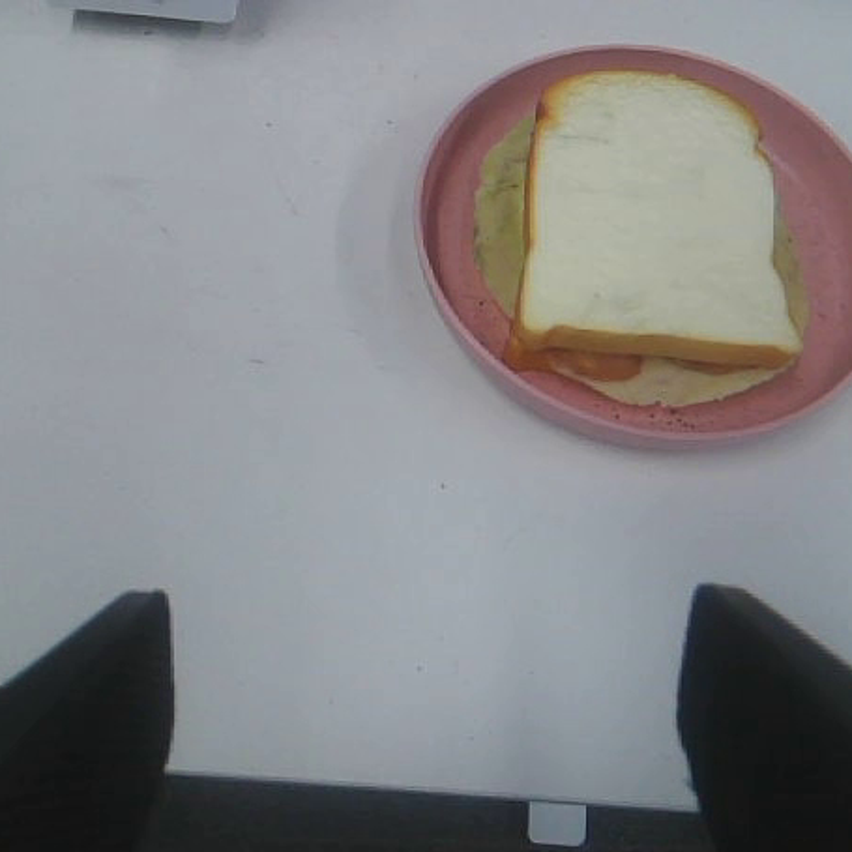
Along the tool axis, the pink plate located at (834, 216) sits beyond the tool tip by 330 mm.
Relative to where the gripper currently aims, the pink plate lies 193 mm to the right and 3 mm up.
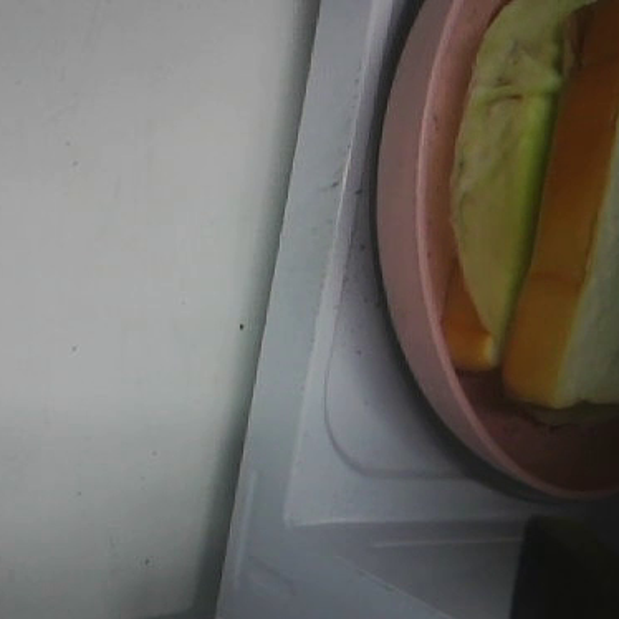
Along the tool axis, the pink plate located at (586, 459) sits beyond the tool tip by 169 mm.
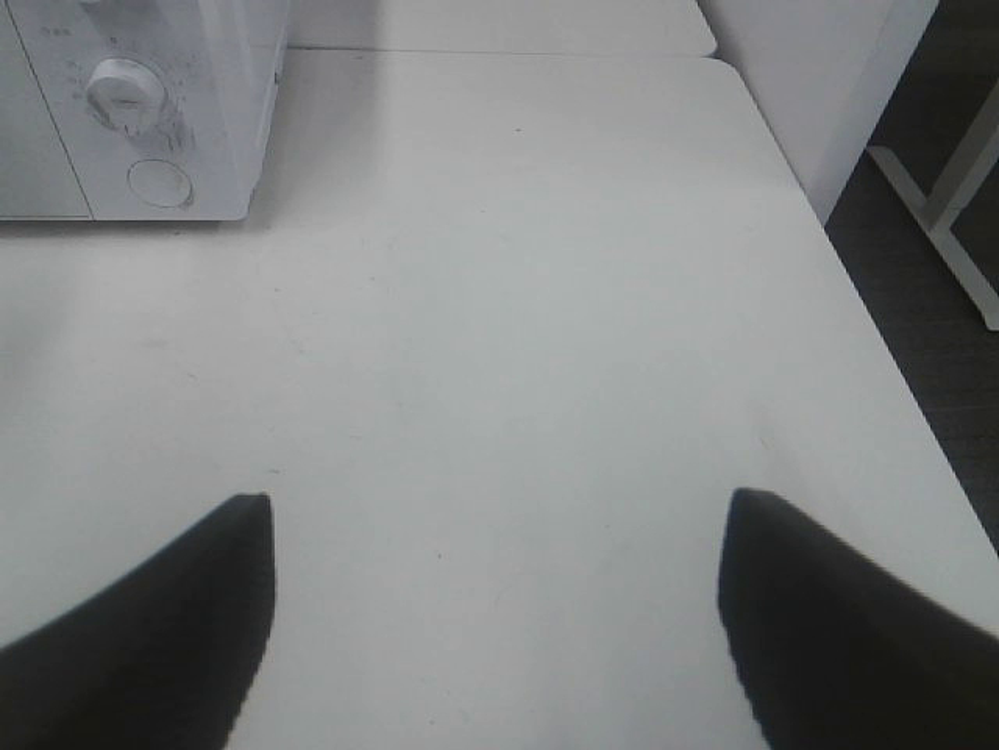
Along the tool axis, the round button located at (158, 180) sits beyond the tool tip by 379 mm.
